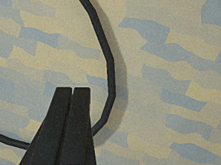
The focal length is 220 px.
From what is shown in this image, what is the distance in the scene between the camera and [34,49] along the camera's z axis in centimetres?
17.4

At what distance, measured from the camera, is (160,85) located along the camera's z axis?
0.173 m

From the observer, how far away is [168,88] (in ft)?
0.568

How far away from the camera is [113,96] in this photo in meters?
0.175

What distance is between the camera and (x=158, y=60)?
0.542ft

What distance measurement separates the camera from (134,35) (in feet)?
0.524
